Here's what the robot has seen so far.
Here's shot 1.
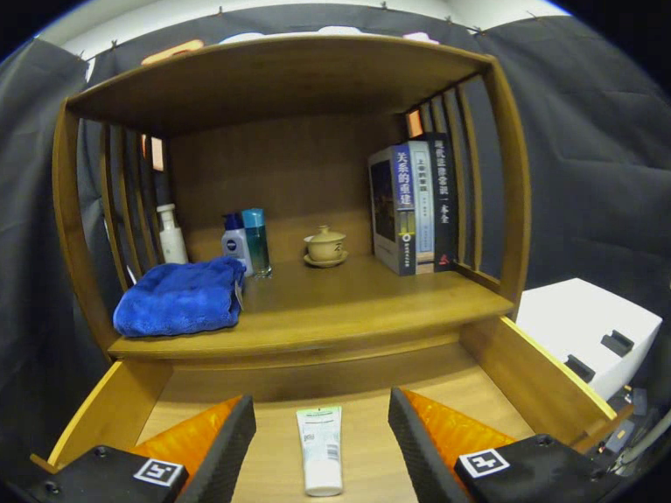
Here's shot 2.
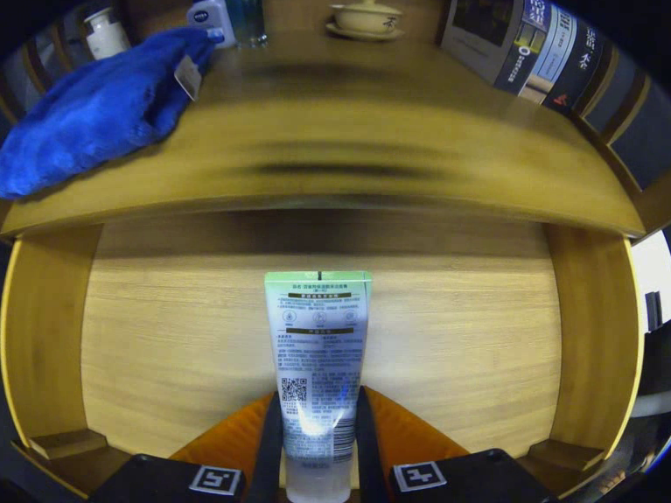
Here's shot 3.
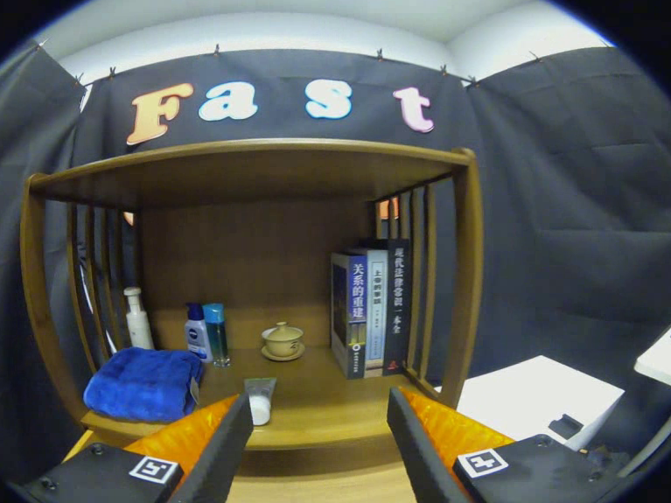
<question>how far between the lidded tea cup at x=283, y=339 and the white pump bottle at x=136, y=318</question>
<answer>Best guess: 323mm.</answer>
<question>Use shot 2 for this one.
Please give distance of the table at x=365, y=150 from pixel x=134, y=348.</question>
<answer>roughly 264mm</answer>
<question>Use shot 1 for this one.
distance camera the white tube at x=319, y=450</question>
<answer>The depth is 236mm.</answer>
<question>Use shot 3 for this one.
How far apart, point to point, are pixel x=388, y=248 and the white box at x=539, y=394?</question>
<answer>Approximately 653mm.</answer>
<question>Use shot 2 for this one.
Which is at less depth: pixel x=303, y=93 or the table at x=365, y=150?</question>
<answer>The table at x=365, y=150, it seems.</answer>
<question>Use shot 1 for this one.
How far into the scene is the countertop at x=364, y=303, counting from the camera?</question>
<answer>Looks like 393mm.</answer>
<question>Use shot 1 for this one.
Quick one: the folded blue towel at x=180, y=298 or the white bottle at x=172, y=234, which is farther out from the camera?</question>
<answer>The white bottle lies farther out.</answer>
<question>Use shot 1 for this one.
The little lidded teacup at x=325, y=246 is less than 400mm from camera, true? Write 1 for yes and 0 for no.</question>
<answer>0</answer>
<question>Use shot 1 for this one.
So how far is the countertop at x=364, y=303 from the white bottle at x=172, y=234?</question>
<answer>About 402mm apart.</answer>
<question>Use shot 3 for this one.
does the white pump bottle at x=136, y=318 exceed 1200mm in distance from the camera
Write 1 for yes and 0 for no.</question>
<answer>0</answer>
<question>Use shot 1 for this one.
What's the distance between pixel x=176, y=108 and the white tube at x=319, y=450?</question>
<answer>Somewhere around 620mm.</answer>
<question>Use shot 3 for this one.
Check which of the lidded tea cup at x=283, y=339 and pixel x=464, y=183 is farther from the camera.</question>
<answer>I'd go with the lidded tea cup at x=283, y=339.</answer>
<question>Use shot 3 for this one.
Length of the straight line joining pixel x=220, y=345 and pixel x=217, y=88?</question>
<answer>My estimate is 1187mm.</answer>
